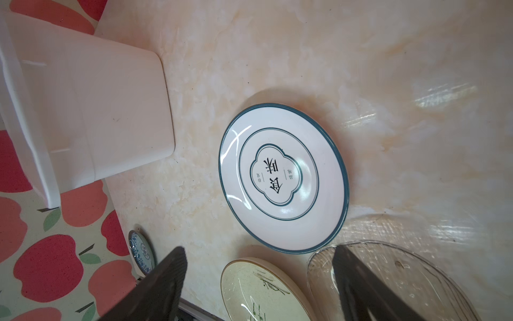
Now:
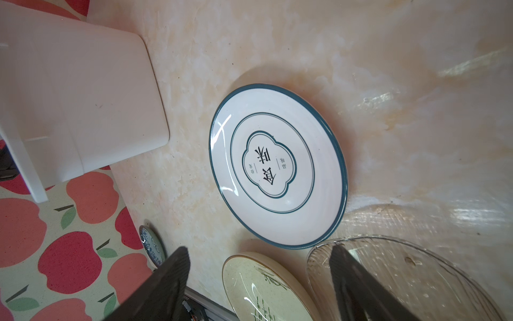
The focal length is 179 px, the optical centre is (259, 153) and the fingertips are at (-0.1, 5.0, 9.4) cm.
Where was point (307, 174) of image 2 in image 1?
[311, 185]
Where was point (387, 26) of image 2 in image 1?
[385, 68]
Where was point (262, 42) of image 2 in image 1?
[278, 68]
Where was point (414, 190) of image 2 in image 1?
[404, 202]
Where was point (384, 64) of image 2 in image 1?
[382, 98]
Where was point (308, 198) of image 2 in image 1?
[311, 207]
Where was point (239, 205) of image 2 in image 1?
[244, 211]
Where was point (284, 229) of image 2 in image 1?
[287, 235]
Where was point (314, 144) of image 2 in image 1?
[320, 158]
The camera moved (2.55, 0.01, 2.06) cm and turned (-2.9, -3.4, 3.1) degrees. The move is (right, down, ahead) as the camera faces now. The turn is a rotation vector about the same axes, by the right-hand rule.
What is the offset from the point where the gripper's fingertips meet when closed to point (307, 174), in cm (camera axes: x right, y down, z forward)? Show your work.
In image 1: (311, 185)
Lens distortion: small
Without the rotation = (311, 185) rotated by (2.9, 3.4, -3.1) degrees = (324, 173)
Shift in x = 324 - 307 = 17 px
Pixels from centre = 324 - 259 = 65 px
Depth = (focal length · move right - pixels from centre · move ahead) / shift = (179 · 2.55 - 65 · 2.06) / 17 = (456.45 - 133.9) / 17 = 322.55 / 17 = 19.0 cm
Right of the camera = (x - centre x) · depth / focal length = (307 - 259) · 19.0 / 179 = 5.1 cm
Down from the camera = (y - centre y) · depth / focal length = (174 - 153) · 19.0 / 179 = 2.2 cm
Offset = (right, down, depth) - fingertips = (5.1, 2.2, 19.0) - (-0.1, 5.0, 9.4) = (5.2, -2.8, 9.6) cm
Between the fingers? no
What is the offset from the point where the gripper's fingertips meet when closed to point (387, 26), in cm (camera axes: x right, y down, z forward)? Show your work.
In image 1: (385, 68)
Lens distortion: small, but non-square pixels can throw off triangulation
Depth ≈ 12.3 cm
Right of the camera ≈ 8.8 cm
Down from the camera ≈ -8.1 cm
Offset = (right, down, depth) - fingertips = (8.8, -8.1, 12.3) - (-0.1, 5.0, 9.4) = (8.9, -13.1, 2.9) cm
Between the fingers? no
